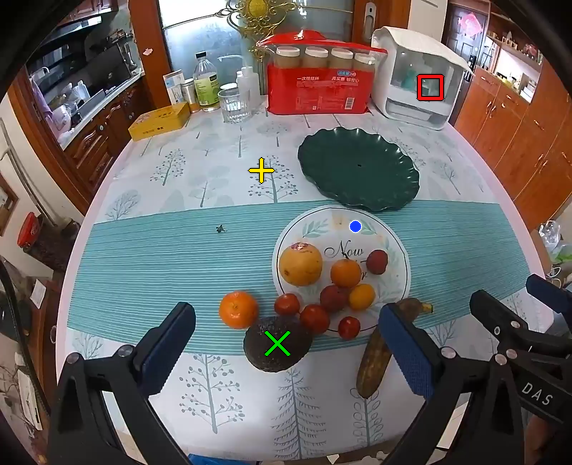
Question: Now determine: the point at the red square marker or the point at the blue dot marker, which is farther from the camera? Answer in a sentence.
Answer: The more distant is the point at the red square marker.

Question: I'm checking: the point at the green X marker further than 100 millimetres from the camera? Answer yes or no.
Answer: yes

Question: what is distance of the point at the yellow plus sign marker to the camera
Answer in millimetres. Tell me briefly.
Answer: 401 millimetres from the camera.

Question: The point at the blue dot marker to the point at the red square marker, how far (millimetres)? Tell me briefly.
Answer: About 532 millimetres apart.

